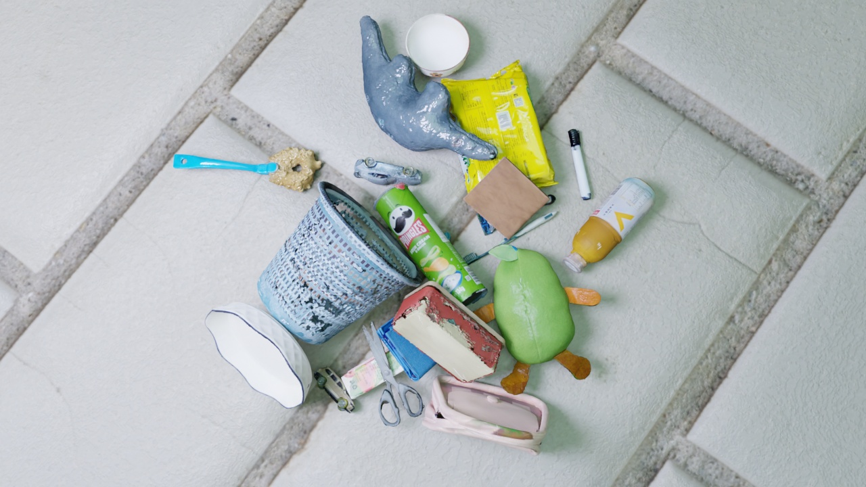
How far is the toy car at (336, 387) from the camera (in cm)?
103.9
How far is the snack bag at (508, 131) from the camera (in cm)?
108.8
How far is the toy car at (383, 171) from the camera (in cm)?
108.4
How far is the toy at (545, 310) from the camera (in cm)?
103.3
